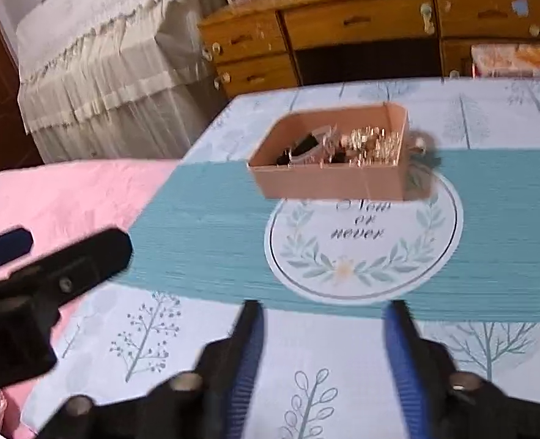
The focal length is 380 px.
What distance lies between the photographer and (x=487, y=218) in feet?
1.028

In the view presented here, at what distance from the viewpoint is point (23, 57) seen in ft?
6.084

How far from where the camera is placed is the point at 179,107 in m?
1.436

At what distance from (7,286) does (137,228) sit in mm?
430

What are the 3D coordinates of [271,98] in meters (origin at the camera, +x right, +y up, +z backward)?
(-0.001, 0.220, -0.663)

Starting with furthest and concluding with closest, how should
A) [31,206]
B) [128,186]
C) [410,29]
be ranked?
1. [31,206]
2. [410,29]
3. [128,186]

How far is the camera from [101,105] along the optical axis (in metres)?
1.597

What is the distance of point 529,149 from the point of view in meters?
0.355

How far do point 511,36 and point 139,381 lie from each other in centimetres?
117.5

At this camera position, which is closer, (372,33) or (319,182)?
(319,182)

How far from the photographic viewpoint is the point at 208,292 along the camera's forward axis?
0.372 metres

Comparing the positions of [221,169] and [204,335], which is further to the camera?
[221,169]

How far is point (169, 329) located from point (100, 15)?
5.319ft

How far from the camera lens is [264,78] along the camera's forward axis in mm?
1313

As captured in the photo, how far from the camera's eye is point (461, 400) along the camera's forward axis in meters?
0.065

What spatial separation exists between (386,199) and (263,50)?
40.50 inches

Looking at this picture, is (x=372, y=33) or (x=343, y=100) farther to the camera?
(x=372, y=33)

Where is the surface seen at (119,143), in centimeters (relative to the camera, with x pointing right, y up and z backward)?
(-73.9, 35.9, -169.3)

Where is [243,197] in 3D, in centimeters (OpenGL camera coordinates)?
(-3.3, 2.7, -46.7)

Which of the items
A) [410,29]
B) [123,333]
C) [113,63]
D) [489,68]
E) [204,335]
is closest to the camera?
[204,335]

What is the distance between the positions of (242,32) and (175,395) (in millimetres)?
1322

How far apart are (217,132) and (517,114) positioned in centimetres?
47.5

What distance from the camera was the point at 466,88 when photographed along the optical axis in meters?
0.488
